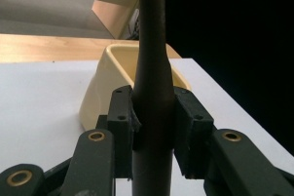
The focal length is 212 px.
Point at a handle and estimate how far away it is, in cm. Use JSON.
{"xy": [155, 82], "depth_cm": 9.0}
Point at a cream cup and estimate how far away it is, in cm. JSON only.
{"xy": [102, 89], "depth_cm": 22.2}
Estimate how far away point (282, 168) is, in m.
0.40
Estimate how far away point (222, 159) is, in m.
0.07
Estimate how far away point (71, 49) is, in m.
0.42
